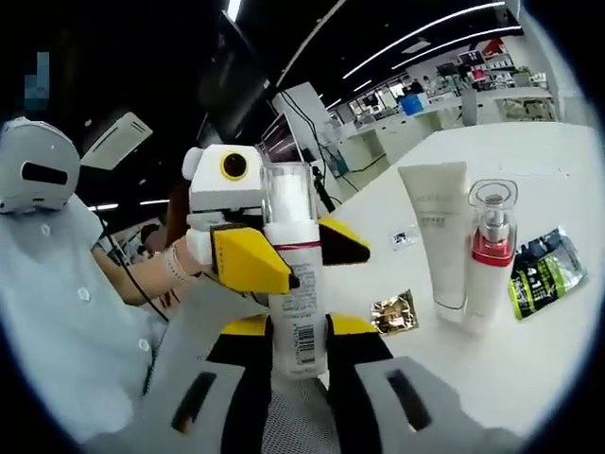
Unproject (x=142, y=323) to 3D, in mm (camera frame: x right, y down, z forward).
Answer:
(-191, 116, 160)

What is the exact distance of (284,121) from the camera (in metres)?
0.58

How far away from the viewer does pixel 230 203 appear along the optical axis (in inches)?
6.73

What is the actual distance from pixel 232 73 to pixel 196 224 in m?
0.59

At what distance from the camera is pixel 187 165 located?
175 mm

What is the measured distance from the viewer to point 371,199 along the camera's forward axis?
58.0cm

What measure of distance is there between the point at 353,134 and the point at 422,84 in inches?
119.41

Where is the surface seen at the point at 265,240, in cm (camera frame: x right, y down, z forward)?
(-1.5, 0.6, 8.4)

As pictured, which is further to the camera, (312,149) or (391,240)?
(312,149)

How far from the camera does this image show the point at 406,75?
354.8 centimetres

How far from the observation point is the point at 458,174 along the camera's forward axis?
97 mm

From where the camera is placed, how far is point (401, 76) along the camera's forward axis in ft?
11.96

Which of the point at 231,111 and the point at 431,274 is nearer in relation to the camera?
the point at 431,274

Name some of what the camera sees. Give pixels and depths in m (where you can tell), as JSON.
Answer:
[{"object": "white table", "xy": [529, 369]}, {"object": "white tube", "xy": [437, 241], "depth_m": 0.136}, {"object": "red-collared pump bottle", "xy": [490, 255]}]

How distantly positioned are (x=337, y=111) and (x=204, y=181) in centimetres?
549.0

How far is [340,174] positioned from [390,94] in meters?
2.91

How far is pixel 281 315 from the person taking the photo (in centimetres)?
9.8

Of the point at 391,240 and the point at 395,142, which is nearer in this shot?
the point at 391,240
